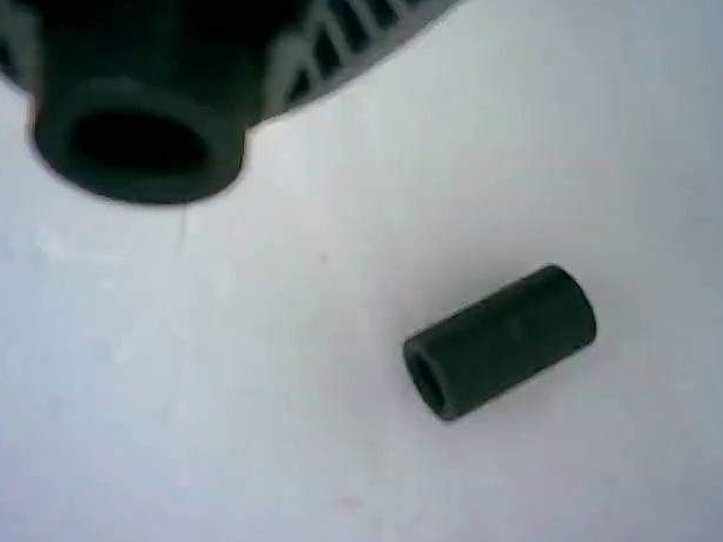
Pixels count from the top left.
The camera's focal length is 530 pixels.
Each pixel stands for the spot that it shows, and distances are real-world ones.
The spot at pixel <228, 201> and the spot at pixel <512, 34> sit about 5.7 inches from each other.
A straight line from the spot at pixel <673, 432> to the spot at pixel <361, 127> would be 7.4 inches long.
Looking through the camera, the spot at pixel <361, 127> is about 9.2 inches away.
The depth at the spot at pixel <104, 290> is 10.0 inches.
The estimated depth of the spot at pixel <19, 169> from the camera is 10.0 inches.
